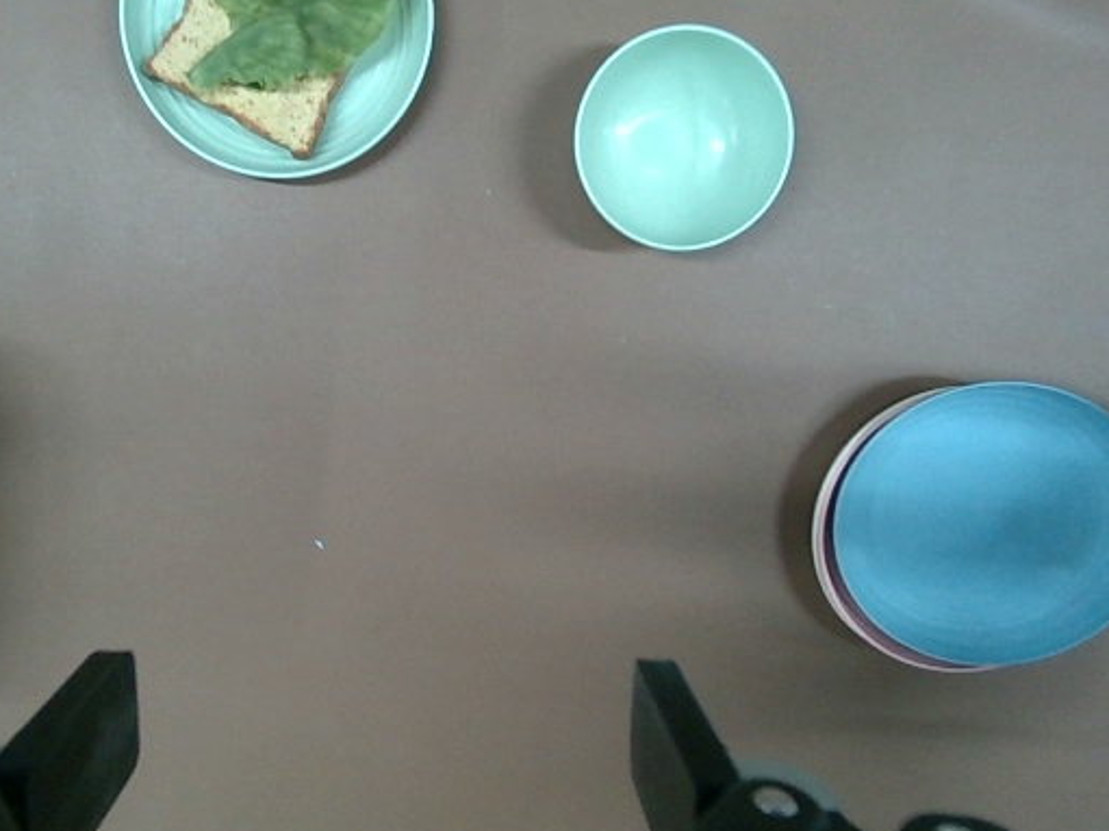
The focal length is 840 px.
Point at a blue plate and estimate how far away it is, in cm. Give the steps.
Location: (979, 517)
Endpoints: (979, 385), (979, 662)
Size in the image = 662 - 385 = 277 px
True size: about 19.7 cm
Depth = focal length * true size / size in the image = 840 * 19.7 / 277 = 59.7 cm
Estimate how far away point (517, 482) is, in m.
0.597
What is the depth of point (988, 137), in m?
0.567
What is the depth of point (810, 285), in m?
0.580
